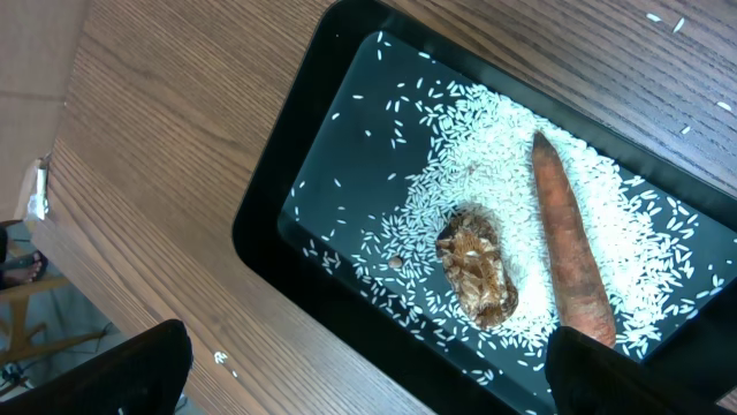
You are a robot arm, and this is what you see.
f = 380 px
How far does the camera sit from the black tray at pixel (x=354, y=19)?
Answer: about 21.8 cm
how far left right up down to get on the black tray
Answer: left: 0.9 cm, up: 7.6 cm
